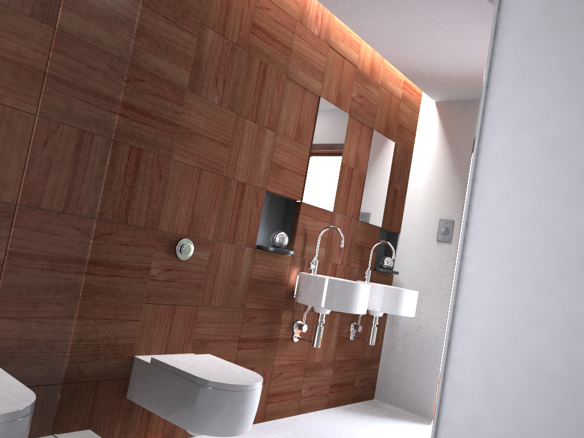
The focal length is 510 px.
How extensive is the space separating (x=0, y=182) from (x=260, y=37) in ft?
3.25

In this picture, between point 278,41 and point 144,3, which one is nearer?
point 278,41

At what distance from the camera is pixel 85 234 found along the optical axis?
6.34ft

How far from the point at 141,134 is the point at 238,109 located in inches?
19.8

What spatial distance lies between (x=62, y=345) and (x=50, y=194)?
57 centimetres

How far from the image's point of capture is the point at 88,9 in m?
1.87

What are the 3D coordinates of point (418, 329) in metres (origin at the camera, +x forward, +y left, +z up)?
(1.08, -0.27, -0.24)

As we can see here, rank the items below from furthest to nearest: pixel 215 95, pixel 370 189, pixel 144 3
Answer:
pixel 144 3 > pixel 215 95 > pixel 370 189

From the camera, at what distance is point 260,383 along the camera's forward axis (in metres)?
1.32

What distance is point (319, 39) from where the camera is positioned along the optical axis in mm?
1399

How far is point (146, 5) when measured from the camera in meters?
2.00

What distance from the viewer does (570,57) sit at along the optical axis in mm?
1004

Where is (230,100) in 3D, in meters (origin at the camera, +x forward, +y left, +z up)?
(1.59, 0.19, 0.37)

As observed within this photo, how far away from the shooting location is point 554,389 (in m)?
0.92

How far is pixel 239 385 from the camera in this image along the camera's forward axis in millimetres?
1366

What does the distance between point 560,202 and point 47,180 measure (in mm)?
1625

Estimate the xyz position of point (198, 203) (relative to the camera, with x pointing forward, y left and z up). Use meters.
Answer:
(1.60, 0.30, 0.05)

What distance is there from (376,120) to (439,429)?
28.0 inches

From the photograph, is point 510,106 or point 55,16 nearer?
point 510,106

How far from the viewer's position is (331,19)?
1.39 m

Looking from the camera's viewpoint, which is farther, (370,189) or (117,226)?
(117,226)

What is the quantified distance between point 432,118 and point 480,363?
536 millimetres

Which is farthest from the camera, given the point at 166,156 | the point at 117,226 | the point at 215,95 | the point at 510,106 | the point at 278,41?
the point at 117,226
